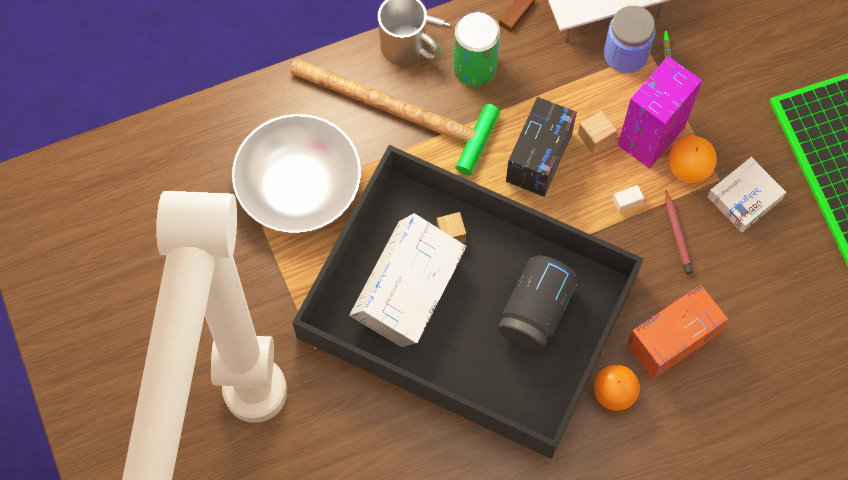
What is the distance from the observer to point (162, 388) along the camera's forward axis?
1.570m

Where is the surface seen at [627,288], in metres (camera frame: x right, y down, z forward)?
(0.284, 0.068, 2.104)

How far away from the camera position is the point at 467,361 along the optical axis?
214.2 cm

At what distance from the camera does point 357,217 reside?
2158mm

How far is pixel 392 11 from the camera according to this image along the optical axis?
90.09 inches

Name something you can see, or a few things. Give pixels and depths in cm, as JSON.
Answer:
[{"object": "can", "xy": [476, 48], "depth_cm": 218.7}, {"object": "jar", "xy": [629, 39], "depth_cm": 221.4}]

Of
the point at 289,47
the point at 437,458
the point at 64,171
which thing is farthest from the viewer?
the point at 289,47

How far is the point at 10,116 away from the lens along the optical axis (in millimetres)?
3164

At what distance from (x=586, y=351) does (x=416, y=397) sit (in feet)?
0.822

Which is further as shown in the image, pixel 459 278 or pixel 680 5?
pixel 680 5

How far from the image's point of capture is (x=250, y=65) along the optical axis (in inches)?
126.12

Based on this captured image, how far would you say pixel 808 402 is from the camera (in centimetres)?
212.4

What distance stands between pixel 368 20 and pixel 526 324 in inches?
52.10

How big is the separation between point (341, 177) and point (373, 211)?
70mm

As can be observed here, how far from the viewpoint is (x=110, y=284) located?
7.185 feet

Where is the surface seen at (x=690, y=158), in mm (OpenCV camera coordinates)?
(386, -118, 2187)

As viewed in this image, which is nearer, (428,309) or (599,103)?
(428,309)

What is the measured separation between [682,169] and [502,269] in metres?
0.300
